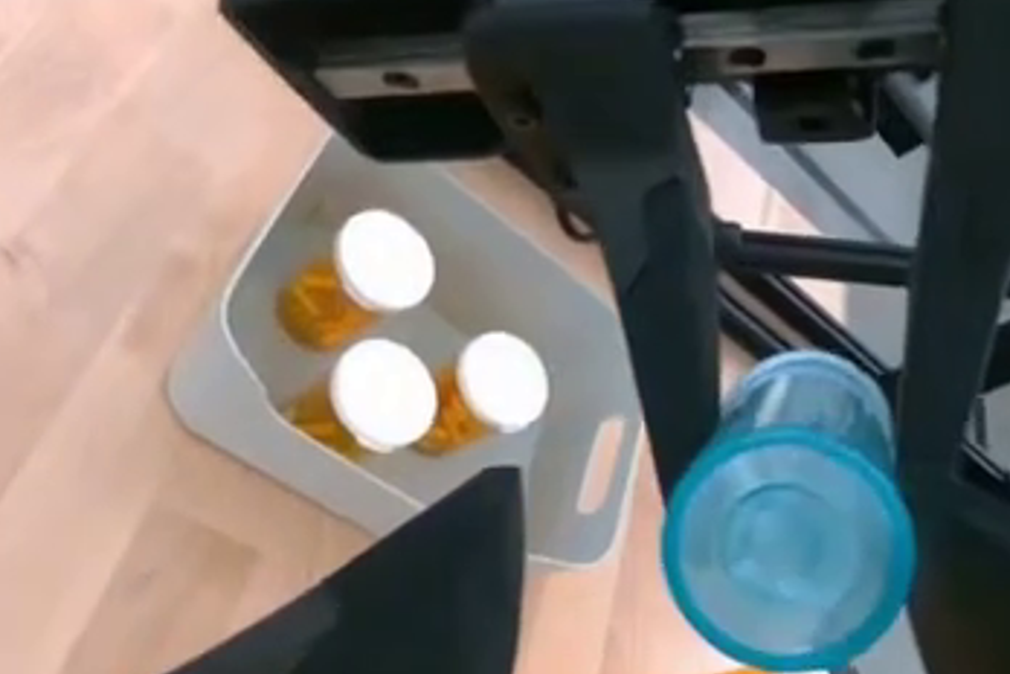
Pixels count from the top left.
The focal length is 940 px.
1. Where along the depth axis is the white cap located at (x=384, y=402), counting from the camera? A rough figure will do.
Approximately 15 inches.
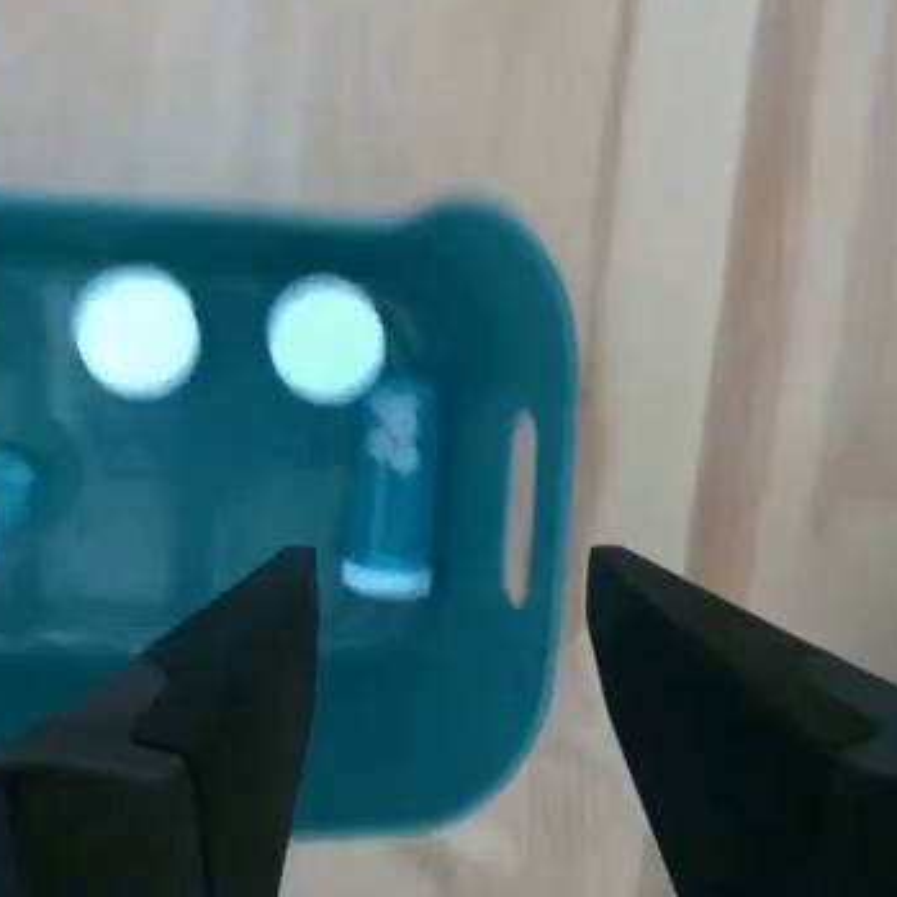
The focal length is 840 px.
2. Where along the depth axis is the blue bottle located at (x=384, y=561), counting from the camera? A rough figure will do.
Approximately 9 inches.
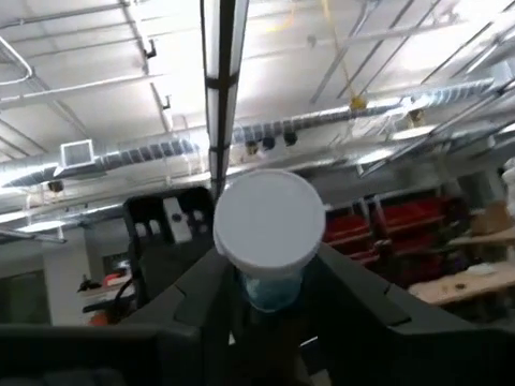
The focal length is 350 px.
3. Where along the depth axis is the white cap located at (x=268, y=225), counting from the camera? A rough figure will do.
Approximately 3 inches.
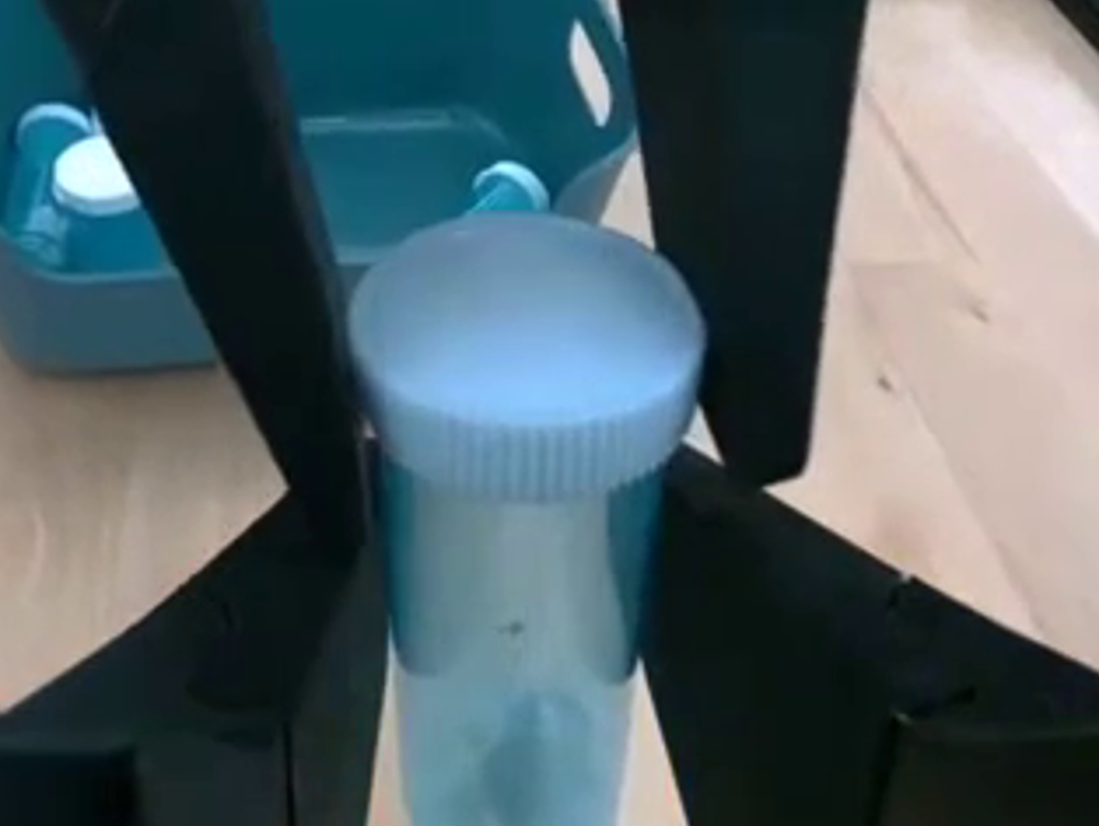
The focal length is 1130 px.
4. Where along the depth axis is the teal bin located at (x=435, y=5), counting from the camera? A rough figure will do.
Approximately 16 inches.
